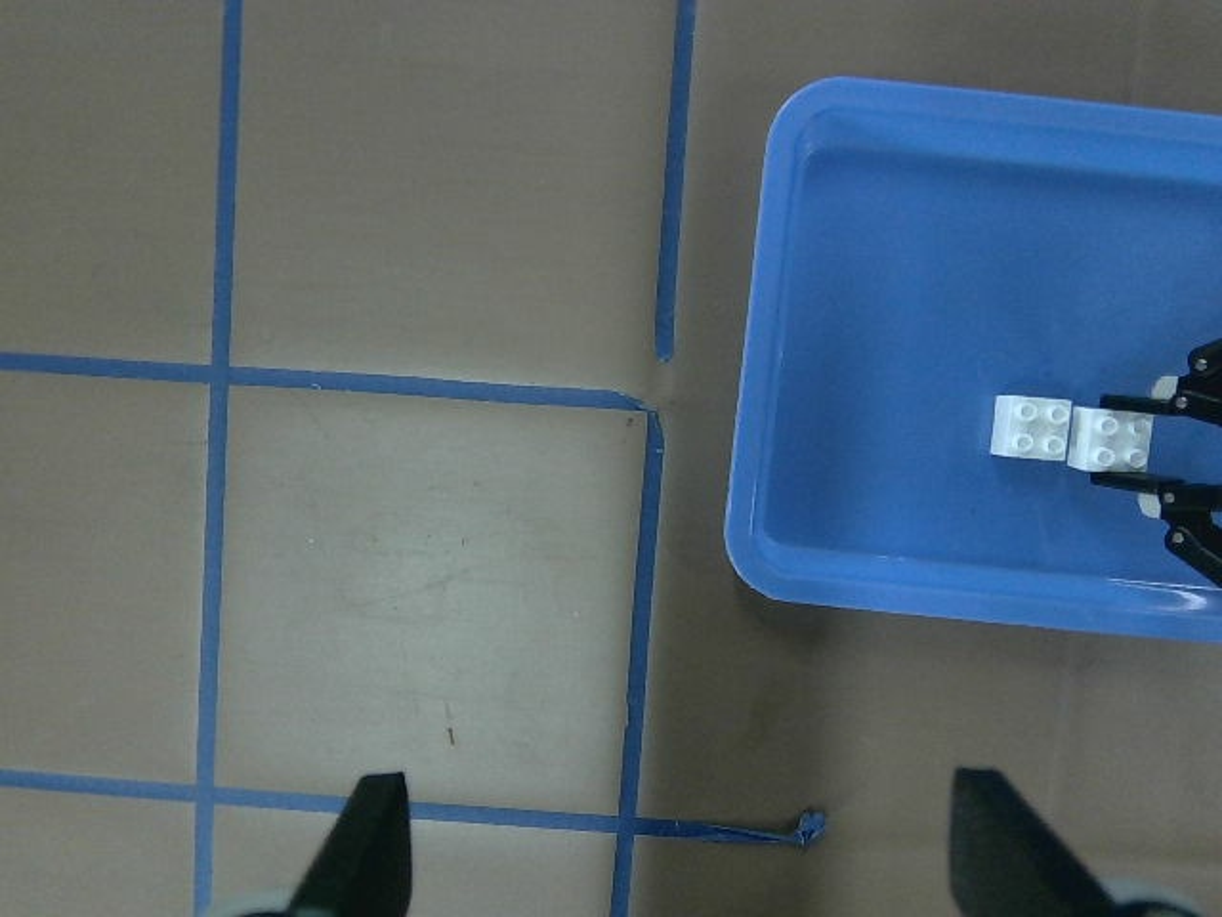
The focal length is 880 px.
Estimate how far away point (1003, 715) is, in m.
0.49
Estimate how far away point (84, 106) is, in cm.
47.3
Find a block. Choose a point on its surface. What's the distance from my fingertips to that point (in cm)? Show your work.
Where the fingertips would meet: at (684, 779), depth ≈ 16.0 cm
Block: at (1028, 425), depth ≈ 45.9 cm
Forward = object depth - fingertip depth = 45.9 - 16.0 = 29.9 cm
Right of the fingertips ≈ 20.1 cm
Down from the fingertips ≈ -7.5 cm
Total distance = √(forward² + right² + down²) = √(29.9² + 20.1² + (-7.5)²) = 36.8 cm
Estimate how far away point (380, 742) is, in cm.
50.0
